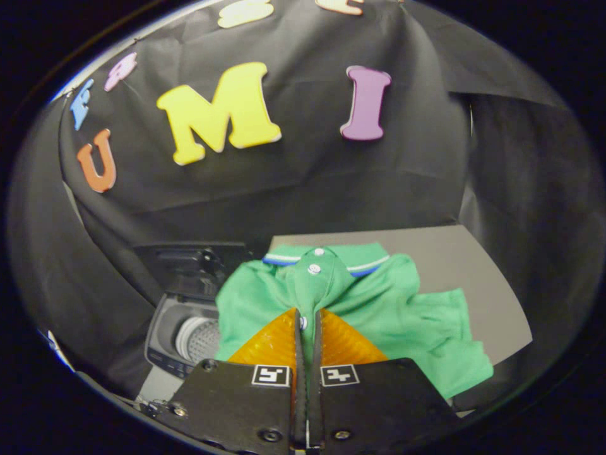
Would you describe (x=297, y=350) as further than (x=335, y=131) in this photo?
No

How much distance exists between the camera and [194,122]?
1.534ft

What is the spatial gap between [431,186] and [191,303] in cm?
86.0

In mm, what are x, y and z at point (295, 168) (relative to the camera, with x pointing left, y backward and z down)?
(24, -610, -211)

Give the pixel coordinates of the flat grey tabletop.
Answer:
(469,265)

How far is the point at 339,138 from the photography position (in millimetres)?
549

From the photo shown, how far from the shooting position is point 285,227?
0.750 m

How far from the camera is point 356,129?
0.525 m

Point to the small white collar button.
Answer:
(314, 269)

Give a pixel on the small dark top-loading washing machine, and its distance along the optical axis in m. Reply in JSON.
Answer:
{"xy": [166, 338], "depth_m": 0.413}

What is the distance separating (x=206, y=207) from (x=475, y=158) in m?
0.938

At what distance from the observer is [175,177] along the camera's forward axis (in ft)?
1.939

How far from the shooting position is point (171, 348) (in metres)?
0.389

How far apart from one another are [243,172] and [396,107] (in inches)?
21.01

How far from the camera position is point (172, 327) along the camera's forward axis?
466 mm

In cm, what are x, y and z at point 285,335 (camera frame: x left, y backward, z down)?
(1.1, -9.9, 6.9)

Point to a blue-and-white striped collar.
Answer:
(369, 267)

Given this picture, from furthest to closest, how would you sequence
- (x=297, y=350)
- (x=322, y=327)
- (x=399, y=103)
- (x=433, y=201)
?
(x=433, y=201), (x=399, y=103), (x=322, y=327), (x=297, y=350)

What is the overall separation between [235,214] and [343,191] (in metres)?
0.390

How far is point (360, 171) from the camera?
24.51 inches

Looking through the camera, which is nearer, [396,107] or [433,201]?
[396,107]

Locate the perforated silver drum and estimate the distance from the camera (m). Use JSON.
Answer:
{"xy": [201, 338], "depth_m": 0.491}
